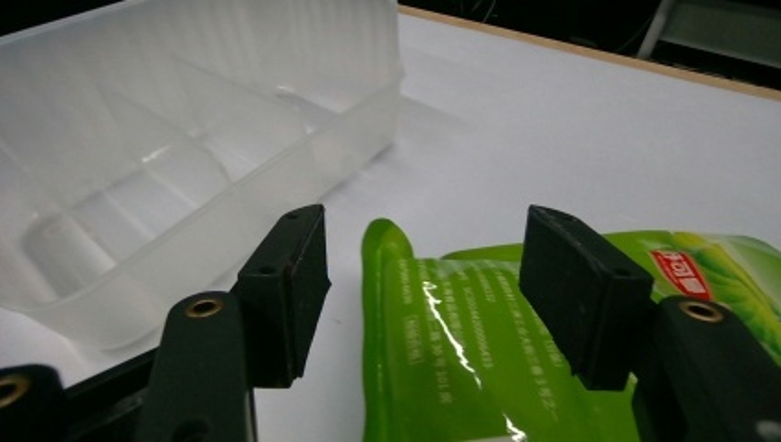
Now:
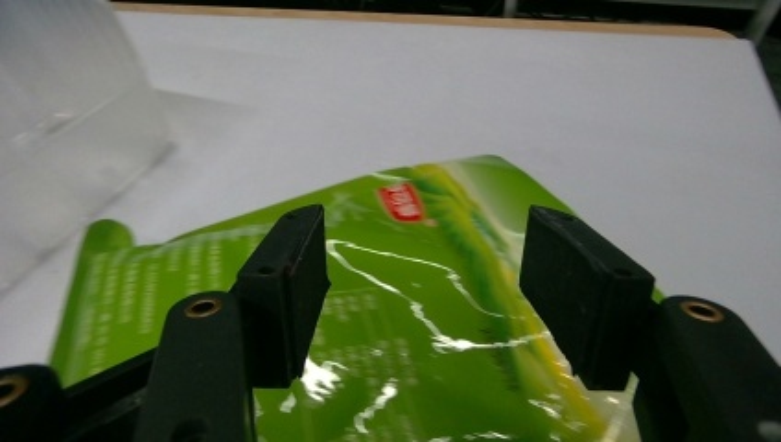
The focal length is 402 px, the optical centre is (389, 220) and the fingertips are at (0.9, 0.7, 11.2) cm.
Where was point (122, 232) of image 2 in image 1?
[398, 236]
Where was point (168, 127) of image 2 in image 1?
[395, 128]
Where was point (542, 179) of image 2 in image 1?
out of view
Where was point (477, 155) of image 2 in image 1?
[739, 235]
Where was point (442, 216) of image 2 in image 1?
[737, 302]
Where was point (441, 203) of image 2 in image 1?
[730, 287]
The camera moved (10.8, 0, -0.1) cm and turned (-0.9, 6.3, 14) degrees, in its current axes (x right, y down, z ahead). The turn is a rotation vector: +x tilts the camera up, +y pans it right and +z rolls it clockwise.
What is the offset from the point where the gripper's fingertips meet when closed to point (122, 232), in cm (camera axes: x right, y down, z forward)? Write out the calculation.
Match in image 1: (398, 236)
Lens distortion: small
With the camera's turn undone = (398, 236) rotated by (0.9, -6.3, -14) degrees = (357, 233)
Disparity in x = 357 - 122 = 235 px
Pixels from centre = 357 - 389 = -32 px
Depth = (focal length × move right - pixels from centre × move ahead) / disparity = (402 × 10.8 - (-32) × (-0.1)) / 235 = (4341.6 - 3.2) / 235 = 4338.4 / 235 = 18.5 cm
Right of the camera = (x - centre x) × depth / focal length = (122 - 389) × 18.5 / 402 = -12.3 cm
Down from the camera = (y - centre y) × depth / focal length = (232 - 220) × 18.5 / 402 = 0.6 cm
From the fingertips = (right, down, depth) - fingertips = (-12.3, 0.6, 18.5) - (0.9, 0.7, 11.2) = (-13.2, -0.1, 7.3) cm
Between the fingers? no
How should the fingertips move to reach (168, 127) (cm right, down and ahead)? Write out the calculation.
Match in image 1: (395, 128)
Lens distortion: small
With the camera's turn undone = (395, 128) rotated by (0.9, -6.3, -14) degrees = (328, 127)
Disparity in x = 328 - 168 = 160 px
Pixels from centre = 328 - 389 = -61 px
Depth = (focal length × move right - pixels from centre × move ahead) / disparity = (402 × 10.8 - (-61) × (-0.1)) / 160 = (4341.6 - 6.1) / 160 = 4335.5 / 160 = 27.1 cm
Right of the camera ≈ -15.1 cm
Down from the camera ≈ -6.3 cm
From the fingertips = (right, down, depth) - fingertips = (-15.1, -6.3, 27.1) - (0.9, 0.7, 11.2) = (-16.0, -7.0, 15.9) cm
Between the fingers? no
